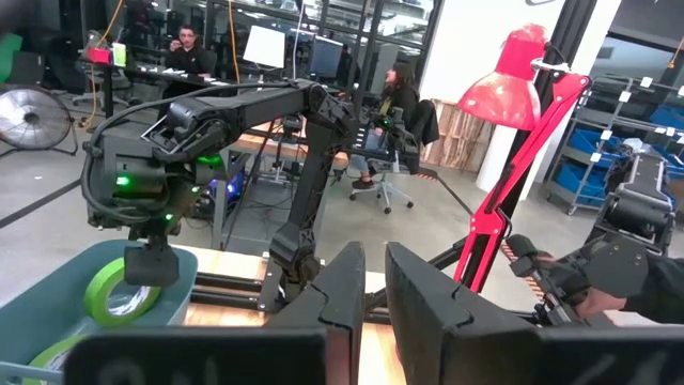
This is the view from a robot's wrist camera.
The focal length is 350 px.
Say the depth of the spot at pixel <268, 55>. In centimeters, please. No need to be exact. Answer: ~209 cm
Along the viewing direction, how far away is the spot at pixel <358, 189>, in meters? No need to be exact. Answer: ~3.40 m
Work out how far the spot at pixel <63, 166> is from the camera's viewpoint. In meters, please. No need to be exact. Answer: ~2.91 m
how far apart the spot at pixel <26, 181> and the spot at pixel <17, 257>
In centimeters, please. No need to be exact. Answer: ~104 cm
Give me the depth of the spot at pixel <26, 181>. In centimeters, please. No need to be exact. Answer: ~256 cm
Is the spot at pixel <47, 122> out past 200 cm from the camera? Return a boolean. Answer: true
